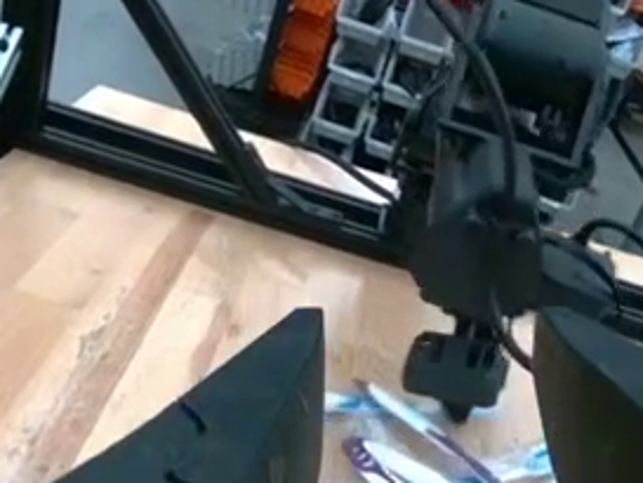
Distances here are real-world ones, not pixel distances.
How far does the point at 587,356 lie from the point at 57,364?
433 millimetres

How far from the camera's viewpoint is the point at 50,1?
2.011 feet

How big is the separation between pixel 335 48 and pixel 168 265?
1896 mm

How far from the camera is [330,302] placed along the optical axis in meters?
0.605

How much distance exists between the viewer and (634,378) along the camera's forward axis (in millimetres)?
78

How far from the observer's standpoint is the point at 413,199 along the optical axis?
2.123ft

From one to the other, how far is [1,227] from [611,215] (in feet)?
9.291

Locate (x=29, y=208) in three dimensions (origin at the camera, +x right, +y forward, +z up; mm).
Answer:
(-225, 597, 26)

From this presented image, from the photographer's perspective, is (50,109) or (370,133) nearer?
(50,109)

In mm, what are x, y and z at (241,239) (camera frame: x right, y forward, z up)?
(-67, 647, 3)

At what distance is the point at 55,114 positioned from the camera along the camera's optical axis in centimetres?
69.9

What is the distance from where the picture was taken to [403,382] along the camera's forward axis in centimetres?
45.2

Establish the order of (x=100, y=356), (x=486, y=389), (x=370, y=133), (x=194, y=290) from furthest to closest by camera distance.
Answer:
(x=370, y=133) → (x=194, y=290) → (x=100, y=356) → (x=486, y=389)

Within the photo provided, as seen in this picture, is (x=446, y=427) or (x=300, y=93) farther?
(x=300, y=93)

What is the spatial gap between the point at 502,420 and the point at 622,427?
0.483 metres

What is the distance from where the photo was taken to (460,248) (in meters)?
0.366

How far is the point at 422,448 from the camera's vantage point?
487 mm

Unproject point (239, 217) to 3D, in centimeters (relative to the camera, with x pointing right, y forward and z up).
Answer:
(-7.2, 67.5, 2.1)

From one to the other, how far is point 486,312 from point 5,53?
0.446 m

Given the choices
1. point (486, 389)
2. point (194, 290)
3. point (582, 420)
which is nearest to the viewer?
point (582, 420)

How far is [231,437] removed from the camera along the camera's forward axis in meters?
0.069

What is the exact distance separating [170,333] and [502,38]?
29.1 centimetres

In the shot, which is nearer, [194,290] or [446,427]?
[446,427]
